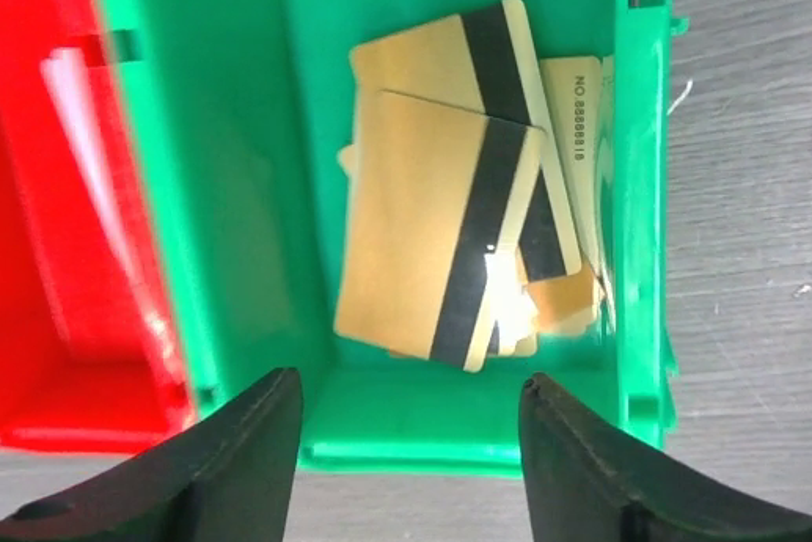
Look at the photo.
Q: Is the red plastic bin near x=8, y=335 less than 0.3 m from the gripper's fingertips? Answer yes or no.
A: yes
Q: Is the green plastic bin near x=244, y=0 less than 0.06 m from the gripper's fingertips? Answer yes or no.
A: no
